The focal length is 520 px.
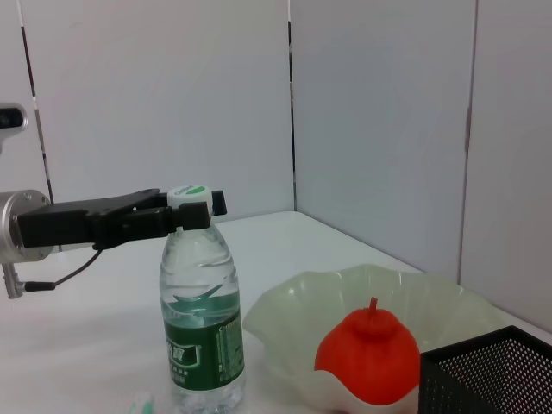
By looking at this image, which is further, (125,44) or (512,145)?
(125,44)

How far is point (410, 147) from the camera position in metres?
0.653

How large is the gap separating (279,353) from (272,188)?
0.511 meters

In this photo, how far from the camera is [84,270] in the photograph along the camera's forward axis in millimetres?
714

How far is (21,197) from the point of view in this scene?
38.8 centimetres

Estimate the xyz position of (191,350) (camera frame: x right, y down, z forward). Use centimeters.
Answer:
(-6.9, 10.7, 39.5)

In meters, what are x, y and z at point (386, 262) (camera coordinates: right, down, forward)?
(0.142, 0.074, 0.707)

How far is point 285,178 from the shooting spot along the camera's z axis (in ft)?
3.073

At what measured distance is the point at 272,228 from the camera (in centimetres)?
86.8

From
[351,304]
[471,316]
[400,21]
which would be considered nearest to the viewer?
[471,316]

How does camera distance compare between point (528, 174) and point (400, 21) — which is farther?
point (400, 21)

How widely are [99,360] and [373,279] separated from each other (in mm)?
279

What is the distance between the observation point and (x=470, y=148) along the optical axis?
0.568 metres

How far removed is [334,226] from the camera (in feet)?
2.803

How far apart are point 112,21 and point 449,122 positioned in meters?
0.489

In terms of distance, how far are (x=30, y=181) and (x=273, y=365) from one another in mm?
527

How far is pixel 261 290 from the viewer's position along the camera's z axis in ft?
2.082

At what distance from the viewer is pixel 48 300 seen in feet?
2.068

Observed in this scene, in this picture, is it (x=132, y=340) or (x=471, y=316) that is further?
(x=132, y=340)

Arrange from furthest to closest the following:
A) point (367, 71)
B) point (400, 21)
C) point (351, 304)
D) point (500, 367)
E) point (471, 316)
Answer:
point (367, 71) → point (400, 21) → point (351, 304) → point (471, 316) → point (500, 367)

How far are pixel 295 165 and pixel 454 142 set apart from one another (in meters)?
0.387

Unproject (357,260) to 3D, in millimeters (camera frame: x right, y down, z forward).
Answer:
(104, 71, 718)

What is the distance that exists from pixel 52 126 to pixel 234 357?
1.650 feet
